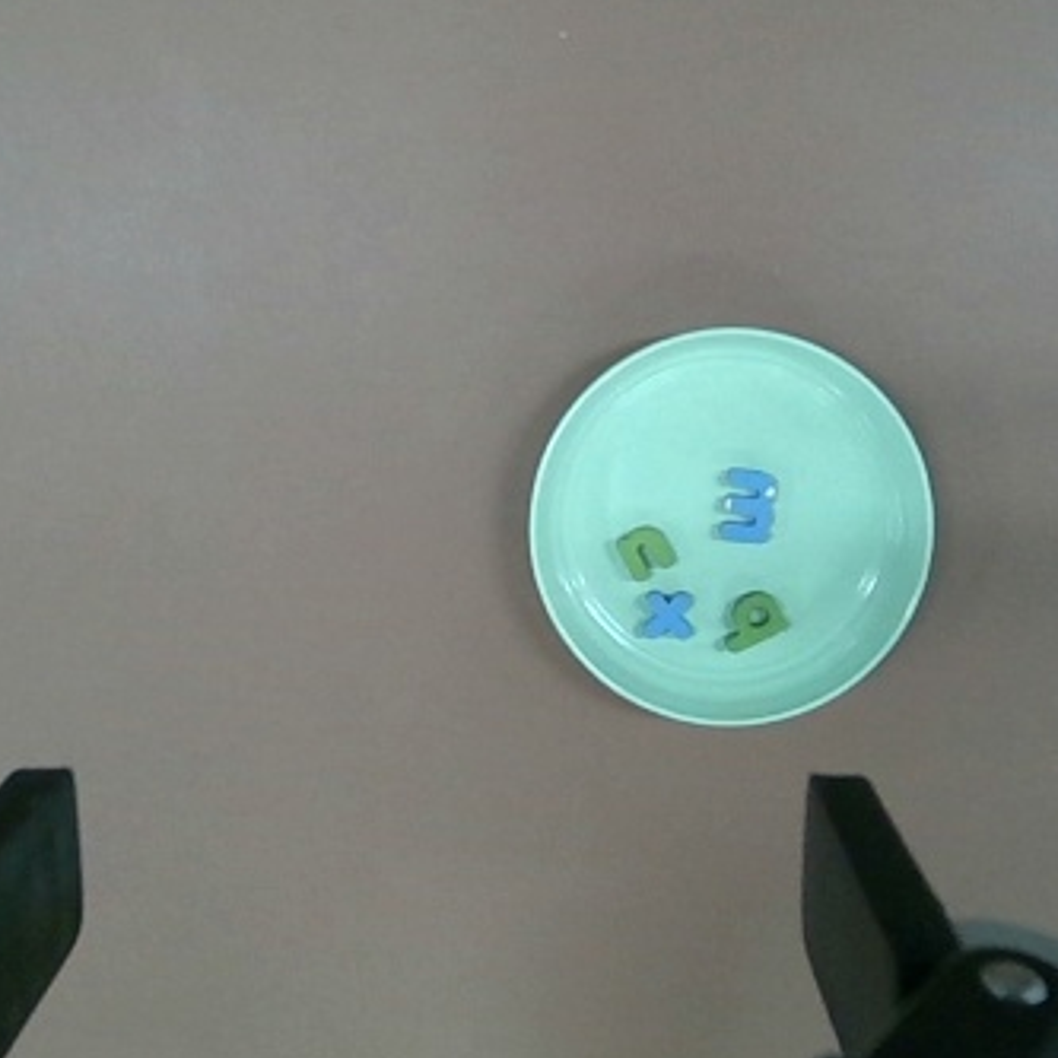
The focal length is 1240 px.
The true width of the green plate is 19.9 cm.
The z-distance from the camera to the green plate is 63.1 cm.
